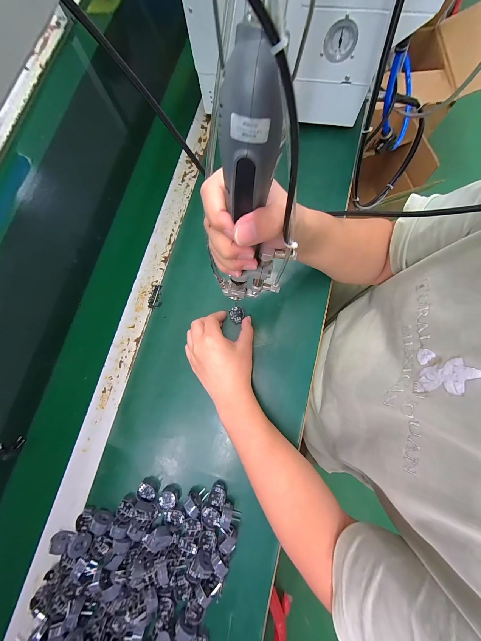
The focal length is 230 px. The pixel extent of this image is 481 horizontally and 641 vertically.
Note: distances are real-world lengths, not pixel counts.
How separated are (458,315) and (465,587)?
0.21 metres

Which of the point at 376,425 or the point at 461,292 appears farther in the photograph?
the point at 376,425

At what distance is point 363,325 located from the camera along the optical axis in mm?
373

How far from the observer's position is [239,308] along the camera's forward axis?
38.8 centimetres

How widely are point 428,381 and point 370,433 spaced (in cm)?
9.8

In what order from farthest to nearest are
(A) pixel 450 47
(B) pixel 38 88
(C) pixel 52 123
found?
(A) pixel 450 47 > (C) pixel 52 123 > (B) pixel 38 88

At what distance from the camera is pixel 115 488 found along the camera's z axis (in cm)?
34.8

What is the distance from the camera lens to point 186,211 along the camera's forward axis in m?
0.43

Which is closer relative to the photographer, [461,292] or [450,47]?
[461,292]

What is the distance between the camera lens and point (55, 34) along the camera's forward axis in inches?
21.16

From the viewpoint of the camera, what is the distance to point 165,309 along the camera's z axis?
40.3cm

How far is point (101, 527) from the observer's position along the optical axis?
12.52 inches

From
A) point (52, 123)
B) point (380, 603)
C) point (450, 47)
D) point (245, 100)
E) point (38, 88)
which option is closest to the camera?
point (245, 100)

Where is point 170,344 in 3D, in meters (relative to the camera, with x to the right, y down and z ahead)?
(-0.121, 0.041, 0.390)

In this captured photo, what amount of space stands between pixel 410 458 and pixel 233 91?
31.4cm

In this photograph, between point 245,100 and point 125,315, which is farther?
point 125,315

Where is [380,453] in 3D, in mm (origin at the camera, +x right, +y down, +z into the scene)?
(157, 150, 254)

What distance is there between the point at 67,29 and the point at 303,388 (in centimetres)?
98.9

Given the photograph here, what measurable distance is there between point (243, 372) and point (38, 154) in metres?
0.77

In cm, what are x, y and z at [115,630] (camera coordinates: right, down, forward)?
(-16.7, 41.6, 30.2)

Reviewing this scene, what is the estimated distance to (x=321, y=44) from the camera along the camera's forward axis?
0.33 m

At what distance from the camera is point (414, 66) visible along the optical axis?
0.93 meters

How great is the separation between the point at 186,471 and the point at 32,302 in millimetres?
882
